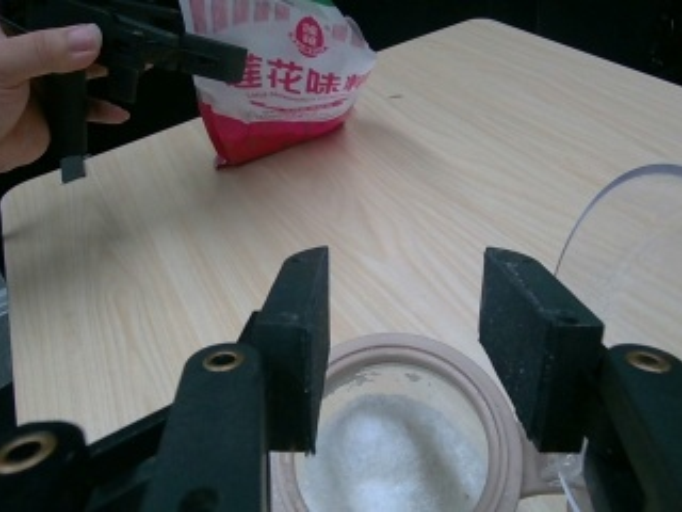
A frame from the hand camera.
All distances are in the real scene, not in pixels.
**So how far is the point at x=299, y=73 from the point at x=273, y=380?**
31.5 cm

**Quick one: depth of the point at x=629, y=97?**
42.7 cm

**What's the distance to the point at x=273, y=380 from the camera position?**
7.7 cm

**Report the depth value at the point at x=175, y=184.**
41.8 cm

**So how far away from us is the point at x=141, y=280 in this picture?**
34.1 cm

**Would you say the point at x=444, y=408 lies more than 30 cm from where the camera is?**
No

